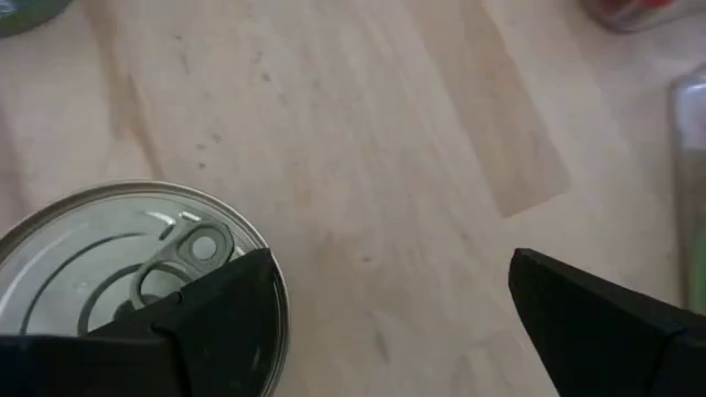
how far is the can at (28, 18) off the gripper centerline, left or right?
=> 139 millimeters left
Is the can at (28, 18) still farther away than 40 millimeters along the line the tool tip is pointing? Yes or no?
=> yes
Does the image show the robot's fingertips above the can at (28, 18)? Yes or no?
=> no
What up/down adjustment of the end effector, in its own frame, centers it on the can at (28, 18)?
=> 74 millimeters up
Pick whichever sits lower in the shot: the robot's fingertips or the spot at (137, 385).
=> the spot at (137, 385)
